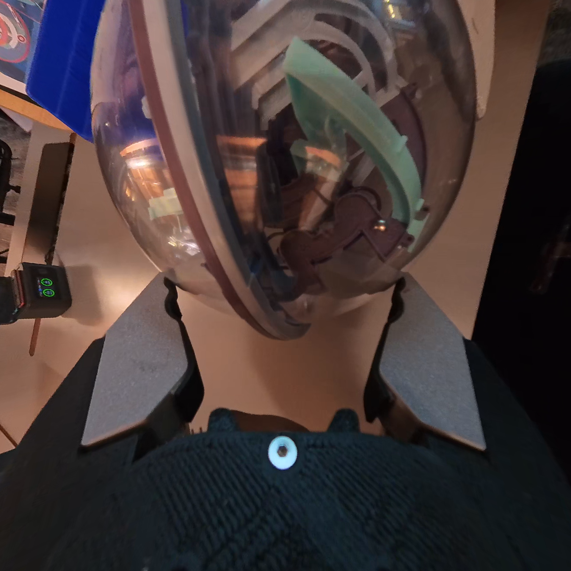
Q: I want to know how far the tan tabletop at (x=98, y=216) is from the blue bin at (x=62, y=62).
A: ~17.5 centimetres
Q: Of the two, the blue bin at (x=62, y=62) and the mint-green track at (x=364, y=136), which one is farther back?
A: the blue bin
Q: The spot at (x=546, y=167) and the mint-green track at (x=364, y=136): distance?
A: ~30.1 centimetres
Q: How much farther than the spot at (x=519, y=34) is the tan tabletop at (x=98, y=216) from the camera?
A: ~19.7 centimetres
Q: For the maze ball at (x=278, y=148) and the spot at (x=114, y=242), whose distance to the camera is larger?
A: the spot at (x=114, y=242)
